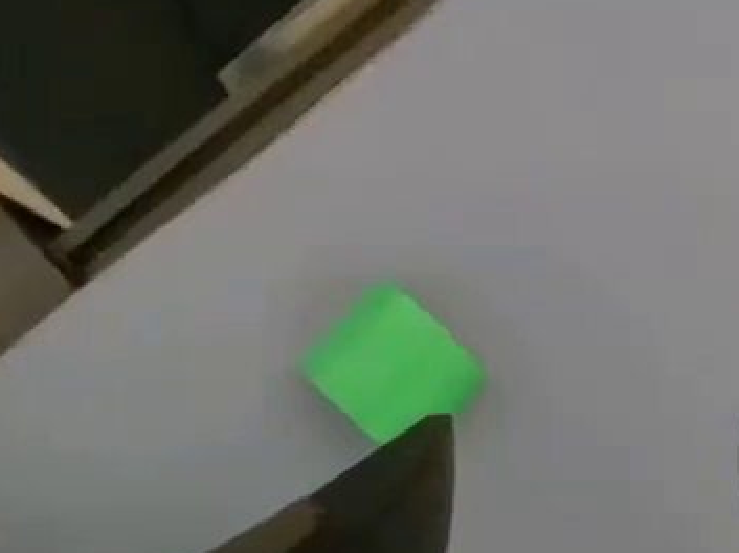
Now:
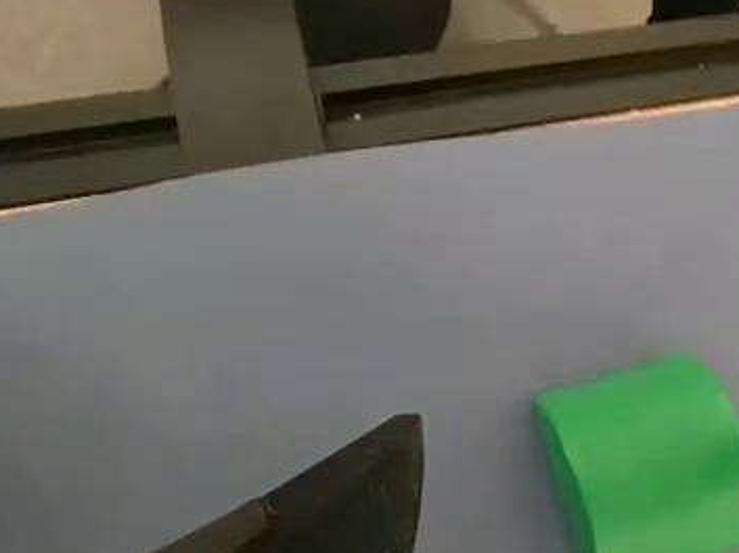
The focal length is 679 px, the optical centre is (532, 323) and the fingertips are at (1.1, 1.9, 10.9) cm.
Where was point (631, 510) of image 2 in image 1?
[380, 401]
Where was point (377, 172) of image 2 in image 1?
[118, 285]
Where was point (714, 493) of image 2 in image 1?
[425, 365]
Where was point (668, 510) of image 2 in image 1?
[405, 389]
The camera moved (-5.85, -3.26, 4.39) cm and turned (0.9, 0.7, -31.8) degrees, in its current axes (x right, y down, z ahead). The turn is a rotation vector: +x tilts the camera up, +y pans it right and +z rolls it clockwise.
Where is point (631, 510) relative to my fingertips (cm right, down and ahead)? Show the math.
Match in image 1: (380, 401)
Lens distortion: small
Without the rotation = (380, 401) rotated by (-0.9, -0.7, 31.8) degrees = (350, 317)
Shift in x = 350 - 631 = -281 px
Pixels from centre = 350 - 532 = -182 px
Depth = (focal length * move right - pixels from centre * move ahead) / shift = (679 * (-5.85) - (-182) * 4.39) / (-281) = (-3972.15 - (-798.98)) / (-281) = -3173.17 / (-281) = 11.3 cm
Right of the camera = (x - centre x) * depth / focal length = (631 - 532) * 11.3 / 679 = 1.6 cm
Down from the camera = (y - centre y) * depth / focal length = (510 - 323) * 11.3 / 679 = 3.1 cm
From the fingertips = (right, down, depth) - fingertips = (1.6, 3.1, 11.3) - (1.1, 1.9, 10.9) = (0.5, 1.2, 0.4) cm
If I closed now, would that point be between the fingertips? maybe
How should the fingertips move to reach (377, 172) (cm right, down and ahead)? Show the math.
Match in image 1: (118, 285)
Lens distortion: small
Without the rotation = (118, 285) rotated by (-0.9, -0.7, 31.8) degrees = (188, 80)
Shift in x = 188 - 377 = -189 px
Pixels from centre = 188 - 532 = -344 px
Depth = (focal length * move right - pixels from centre * move ahead) / shift = (679 * (-5.85) - (-344) * 4.39) / (-189) = (-3972.15 - (-1510.16)) / (-189) = -2461.99 / (-189) = 13.0 cm
Right of the camera = (x - centre x) * depth / focal length = (377 - 532) * 13.0 / 679 = -3.0 cm
Down from the camera = (y - centre y) * depth / focal length = (172 - 323) * 13.0 / 679 = -2.9 cm
From the fingertips = (right, down, depth) - fingertips = (-3.0, -2.9, 13.0) - (1.1, 1.9, 10.9) = (-4.1, -4.8, 2.1) cm
If I closed now, would that point be between the fingertips? no
